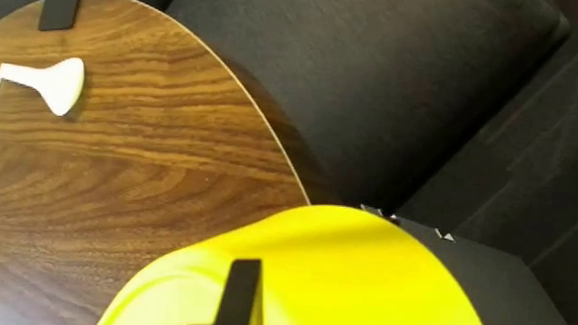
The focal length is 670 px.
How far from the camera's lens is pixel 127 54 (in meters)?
0.41

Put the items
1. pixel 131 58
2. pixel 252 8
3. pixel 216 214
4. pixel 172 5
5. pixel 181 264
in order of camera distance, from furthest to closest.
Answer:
pixel 172 5 → pixel 252 8 → pixel 131 58 → pixel 216 214 → pixel 181 264

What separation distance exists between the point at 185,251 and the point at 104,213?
0.581 ft

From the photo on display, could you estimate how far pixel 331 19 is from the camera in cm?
124.4

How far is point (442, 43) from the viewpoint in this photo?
1.17 metres

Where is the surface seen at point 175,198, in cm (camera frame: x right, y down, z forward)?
(-5.8, 1.9, 34.5)

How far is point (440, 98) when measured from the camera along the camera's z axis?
1.22m

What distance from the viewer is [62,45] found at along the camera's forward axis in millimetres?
475

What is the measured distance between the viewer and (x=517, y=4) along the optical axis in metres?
1.16

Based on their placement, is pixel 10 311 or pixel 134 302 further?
pixel 10 311

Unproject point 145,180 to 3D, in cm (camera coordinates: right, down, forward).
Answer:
(-7.8, 1.0, 36.8)

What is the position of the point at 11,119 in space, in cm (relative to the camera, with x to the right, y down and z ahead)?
(-20.4, -3.1, 50.3)

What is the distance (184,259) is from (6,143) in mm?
327

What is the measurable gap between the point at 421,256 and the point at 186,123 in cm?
17.0

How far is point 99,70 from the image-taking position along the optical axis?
1.416ft

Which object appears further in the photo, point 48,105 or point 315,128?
point 315,128

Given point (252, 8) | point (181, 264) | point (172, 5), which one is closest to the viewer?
point (181, 264)

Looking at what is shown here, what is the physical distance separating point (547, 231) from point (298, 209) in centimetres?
111.0

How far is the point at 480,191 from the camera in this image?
1.39m

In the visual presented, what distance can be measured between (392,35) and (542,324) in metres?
0.55

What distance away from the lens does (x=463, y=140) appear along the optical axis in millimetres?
1404

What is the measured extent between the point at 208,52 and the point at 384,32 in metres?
0.87

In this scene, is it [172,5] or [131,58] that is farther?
[172,5]
